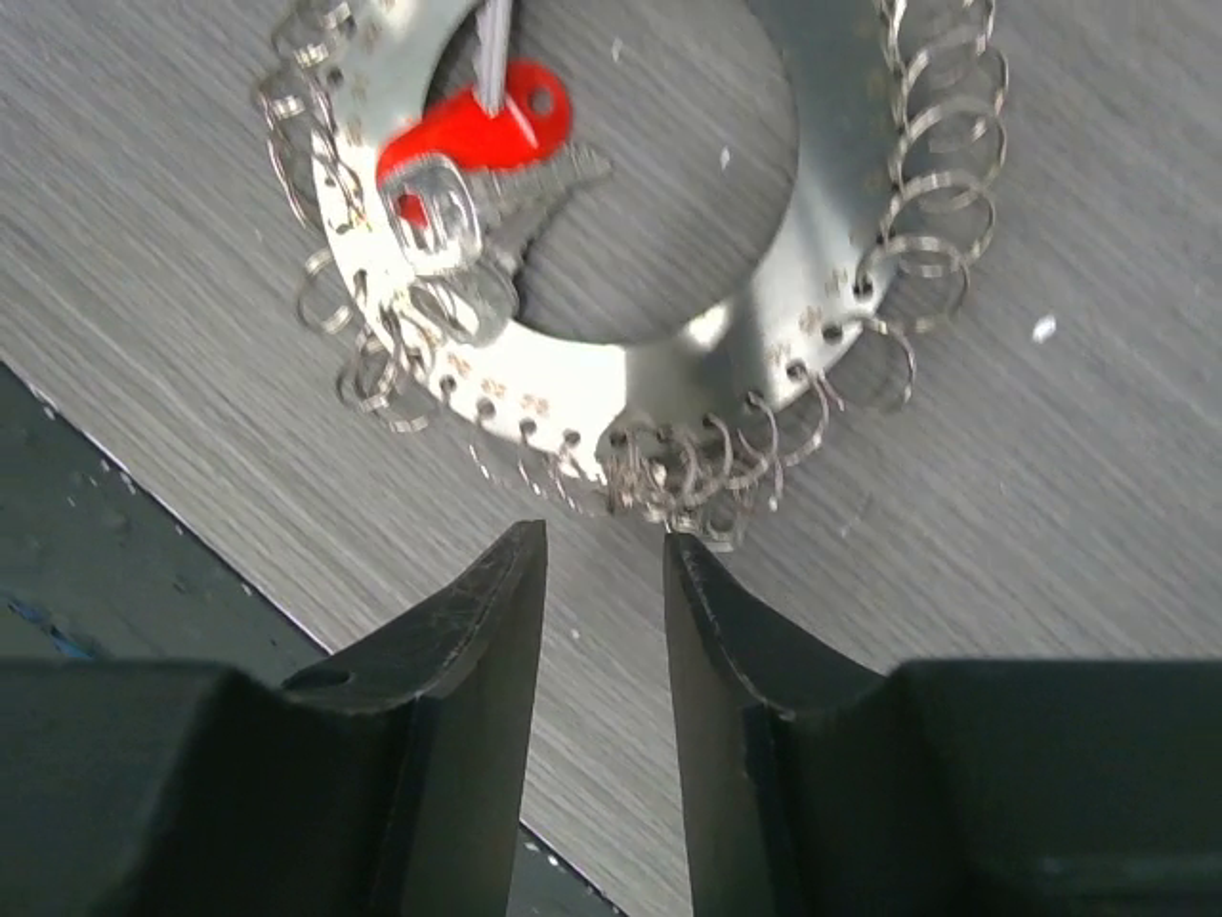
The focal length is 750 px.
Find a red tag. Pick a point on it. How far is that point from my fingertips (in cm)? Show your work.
Where the fingertips would meet: pixel (599, 548), depth ≈ 14.9 cm
Red tag: pixel (531, 125), depth ≈ 16.9 cm
Forward = object depth − fingertip depth = 16.9 − 14.9 = 2.0 cm
Right of the fingertips ≈ -1.6 cm
Down from the fingertips ≈ -9.4 cm
Straight-line distance = √(forward² + right² + down²) = √(2.0² + (-1.6)² + (-9.4)²) = 9.7 cm
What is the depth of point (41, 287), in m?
0.207
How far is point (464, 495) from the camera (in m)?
0.197
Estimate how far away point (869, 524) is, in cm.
17.9
